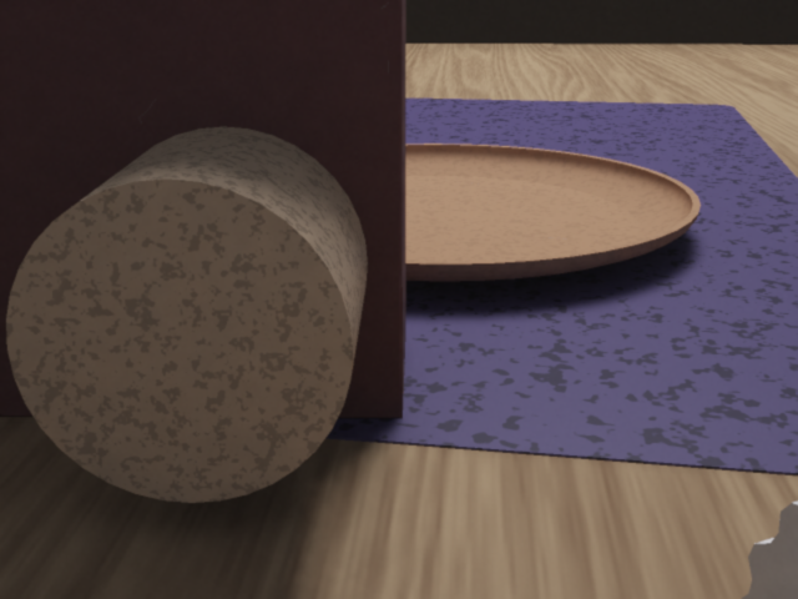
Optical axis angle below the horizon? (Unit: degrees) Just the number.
19

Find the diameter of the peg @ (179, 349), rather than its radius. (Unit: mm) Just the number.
43

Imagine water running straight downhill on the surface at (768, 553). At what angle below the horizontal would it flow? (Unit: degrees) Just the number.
90

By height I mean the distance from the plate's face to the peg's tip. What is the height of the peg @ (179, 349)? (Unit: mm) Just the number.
37

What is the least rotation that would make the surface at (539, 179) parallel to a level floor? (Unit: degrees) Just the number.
11

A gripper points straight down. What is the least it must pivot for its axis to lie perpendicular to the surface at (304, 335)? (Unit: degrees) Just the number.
90

